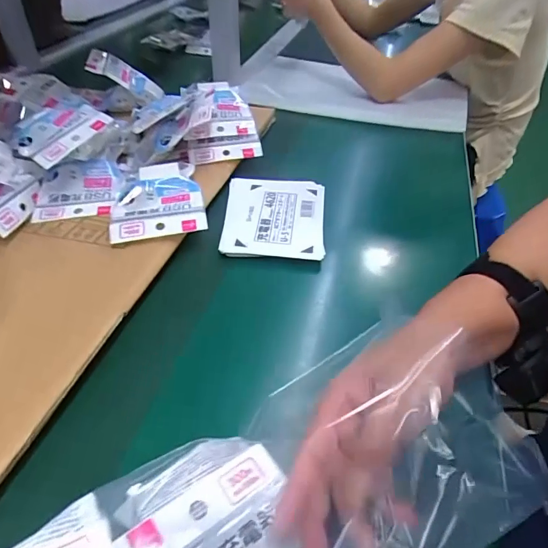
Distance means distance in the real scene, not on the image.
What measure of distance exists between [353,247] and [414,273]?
0.171 metres

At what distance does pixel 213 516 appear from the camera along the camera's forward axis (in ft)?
0.756

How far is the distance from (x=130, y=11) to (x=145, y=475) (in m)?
1.589

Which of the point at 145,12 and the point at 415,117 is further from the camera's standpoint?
the point at 145,12

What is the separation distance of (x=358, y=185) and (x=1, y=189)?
58.2 centimetres

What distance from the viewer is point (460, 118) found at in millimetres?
678

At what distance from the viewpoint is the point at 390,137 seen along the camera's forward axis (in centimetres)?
71.8

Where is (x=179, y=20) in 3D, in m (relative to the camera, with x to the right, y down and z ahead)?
(-0.280, -0.750, 1.249)

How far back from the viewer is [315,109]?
766 millimetres

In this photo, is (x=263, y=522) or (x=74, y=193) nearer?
(x=263, y=522)

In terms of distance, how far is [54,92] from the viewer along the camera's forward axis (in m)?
0.611

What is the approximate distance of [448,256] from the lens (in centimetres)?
94.6

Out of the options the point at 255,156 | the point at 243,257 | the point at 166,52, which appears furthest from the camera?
the point at 166,52

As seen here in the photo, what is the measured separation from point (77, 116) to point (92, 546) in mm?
460

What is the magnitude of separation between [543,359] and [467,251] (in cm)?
66.6

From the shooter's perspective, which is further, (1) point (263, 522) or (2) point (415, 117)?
(2) point (415, 117)

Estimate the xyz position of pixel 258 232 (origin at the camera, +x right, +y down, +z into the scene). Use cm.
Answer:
(-1.8, -4.7, 47.6)

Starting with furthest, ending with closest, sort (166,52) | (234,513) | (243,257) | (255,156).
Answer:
(166,52) → (255,156) → (243,257) → (234,513)

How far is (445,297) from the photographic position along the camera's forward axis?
0.313 metres

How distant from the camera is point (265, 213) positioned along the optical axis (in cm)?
50.3

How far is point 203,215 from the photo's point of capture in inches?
17.71

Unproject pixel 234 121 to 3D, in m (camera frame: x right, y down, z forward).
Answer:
(-0.054, -0.210, 0.581)

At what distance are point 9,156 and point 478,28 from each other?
65.0 centimetres
